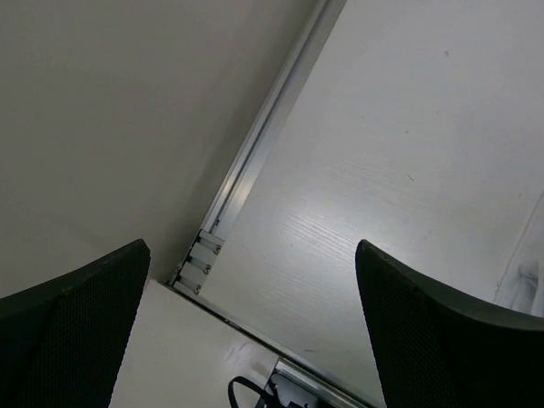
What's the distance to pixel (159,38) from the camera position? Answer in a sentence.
The z-distance from the camera to pixel (159,38) is 311mm.

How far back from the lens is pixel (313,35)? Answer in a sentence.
From the lens, pixel (313,35) is about 524mm away.

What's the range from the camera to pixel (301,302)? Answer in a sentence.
Along the camera's viewing axis, pixel (301,302) is 427mm out.

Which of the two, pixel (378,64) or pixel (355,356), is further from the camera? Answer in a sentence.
Ranking pixel (378,64) and pixel (355,356) by depth, the farther comes out as pixel (378,64).

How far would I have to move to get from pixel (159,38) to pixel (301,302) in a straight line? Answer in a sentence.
The straight-line distance between pixel (159,38) and pixel (301,302) is 318mm.

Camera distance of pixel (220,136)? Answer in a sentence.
The scene depth at pixel (220,136) is 468mm.

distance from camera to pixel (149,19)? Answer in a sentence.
Along the camera's viewing axis, pixel (149,19) is 293mm out.

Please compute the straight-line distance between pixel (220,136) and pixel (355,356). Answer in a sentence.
The distance from pixel (220,136) to pixel (355,356) is 313mm.

